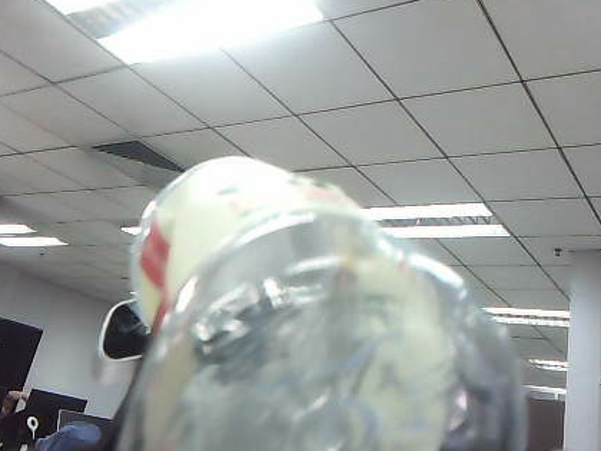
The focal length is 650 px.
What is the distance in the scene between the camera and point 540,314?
5.71 meters

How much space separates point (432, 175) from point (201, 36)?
153.9 cm

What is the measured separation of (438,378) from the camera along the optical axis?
0.10 m

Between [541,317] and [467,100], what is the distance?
3443mm

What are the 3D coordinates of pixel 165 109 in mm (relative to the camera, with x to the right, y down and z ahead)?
(-724, -626, 3561)

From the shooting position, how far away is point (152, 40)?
9.580ft

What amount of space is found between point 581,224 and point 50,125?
3271 millimetres

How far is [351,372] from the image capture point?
0.325 feet

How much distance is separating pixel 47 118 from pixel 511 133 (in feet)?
8.74

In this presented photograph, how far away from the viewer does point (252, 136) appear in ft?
11.99

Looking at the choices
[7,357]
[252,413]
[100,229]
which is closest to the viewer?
[252,413]

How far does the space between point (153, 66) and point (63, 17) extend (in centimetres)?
43.6

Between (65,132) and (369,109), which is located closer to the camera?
(369,109)

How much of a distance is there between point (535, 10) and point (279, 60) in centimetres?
114.0

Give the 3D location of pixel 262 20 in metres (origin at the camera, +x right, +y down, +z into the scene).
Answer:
(-0.151, -0.819, 2.597)

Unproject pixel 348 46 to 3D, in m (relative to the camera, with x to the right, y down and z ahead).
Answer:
(0.200, -0.752, 2.695)

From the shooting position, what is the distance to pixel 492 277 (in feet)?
16.69

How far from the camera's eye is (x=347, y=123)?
3.30m

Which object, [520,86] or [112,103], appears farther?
[112,103]

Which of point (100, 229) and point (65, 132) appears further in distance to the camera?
point (100, 229)

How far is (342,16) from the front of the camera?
2.52 m

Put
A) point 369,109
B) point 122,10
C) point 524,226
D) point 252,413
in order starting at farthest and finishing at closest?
point 524,226, point 369,109, point 122,10, point 252,413

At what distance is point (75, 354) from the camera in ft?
22.05
